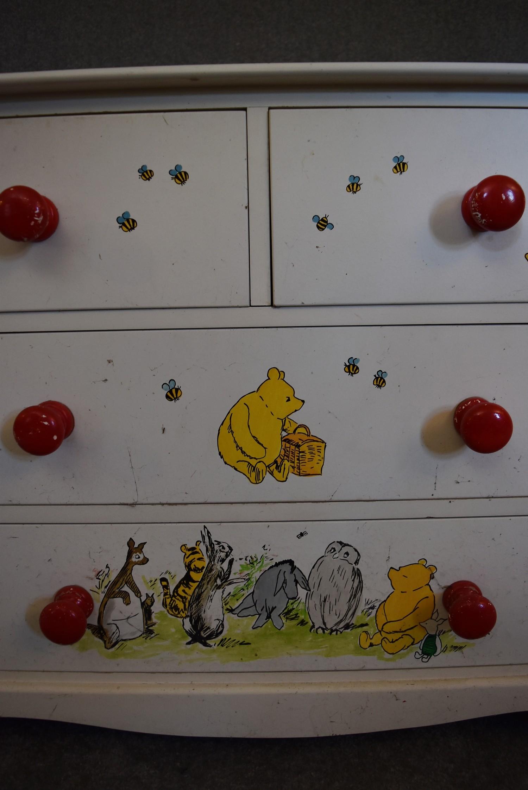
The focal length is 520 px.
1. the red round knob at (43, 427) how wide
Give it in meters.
about 0.049 meters
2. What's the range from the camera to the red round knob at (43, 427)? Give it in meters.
about 0.505 meters
